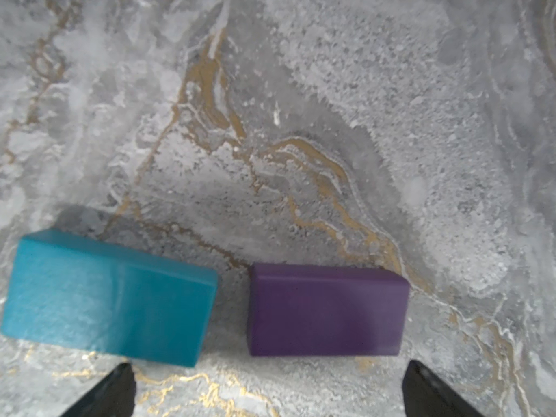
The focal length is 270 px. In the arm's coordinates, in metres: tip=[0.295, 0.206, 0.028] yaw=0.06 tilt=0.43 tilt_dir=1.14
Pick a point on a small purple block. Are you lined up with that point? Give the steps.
Small purple block: at (325, 310)
Where the gripper would land: (271, 367)
Offset right in the image ~ 0.021 m
Offset up in the image ~ 0.020 m
Image right, in the arm's axes = (cos(yaw), sin(yaw)) = (cos(0.06), sin(0.06)) = (0.998, 0.060)
Image up, in the arm's axes = (-sin(yaw), cos(yaw)) = (-0.060, 0.998)
Move = offset right * image right + offset up * image up = 0.021 * (0.998, 0.060) + 0.020 * (-0.060, 0.998) = (0.020, 0.021) m
Target = tip + move = (0.295, 0.206) + (0.020, 0.021) = (0.315, 0.227) m
Length of the move = sqrt(0.020**2 + 0.021**2) = 0.029 m
Lined up (within 0.02 m)? 0.029 >= 0.02, so no
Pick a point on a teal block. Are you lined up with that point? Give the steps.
Teal block: at (106, 296)
Where the gripper would land: (271, 367)
Offset right in the image ~ -0.053 m
Offset up in the image ~ 0.029 m
Image right, in the arm's axes = (cos(yaw), sin(yaw)) = (cos(0.06), sin(0.06)) = (0.998, 0.060)
Image up, in the arm's axes = (-sin(yaw), cos(yaw)) = (-0.060, 0.998)
Move = offset right * image right + offset up * image up = -0.053 * (0.998, 0.060) + 0.029 * (-0.060, 0.998) = (-0.055, 0.026) m
Target = tip + move = (0.295, 0.206) + (-0.055, 0.026) = (0.240, 0.232) m
Length of the move = sqrt((-0.055)**2 + 0.026**2) = 0.061 m
Lined up (within 0.02 m)? 0.061 >= 0.02, so no
